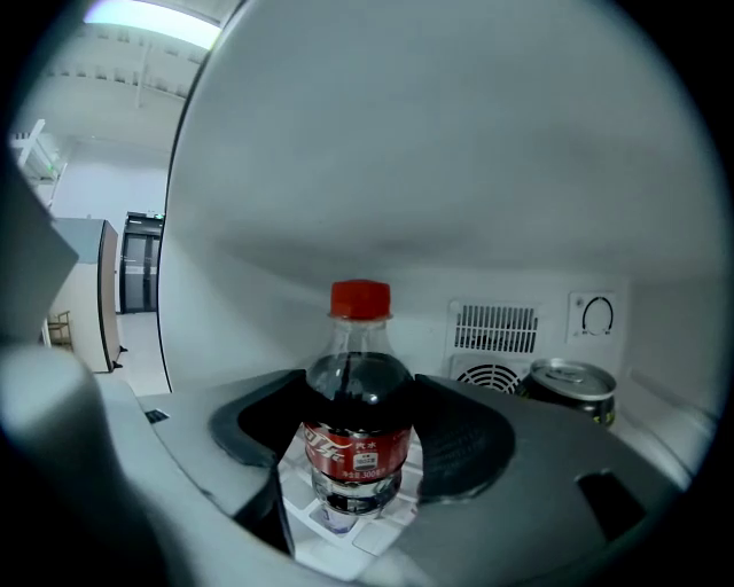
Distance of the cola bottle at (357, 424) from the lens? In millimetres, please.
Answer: 67 millimetres
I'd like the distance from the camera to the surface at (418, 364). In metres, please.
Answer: 0.202 metres
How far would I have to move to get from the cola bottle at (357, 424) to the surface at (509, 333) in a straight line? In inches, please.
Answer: 7.0 inches
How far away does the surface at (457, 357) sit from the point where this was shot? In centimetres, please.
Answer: 17.9 centimetres
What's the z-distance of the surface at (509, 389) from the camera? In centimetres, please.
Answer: 13.9 centimetres
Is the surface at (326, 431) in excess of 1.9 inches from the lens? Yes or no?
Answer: Yes
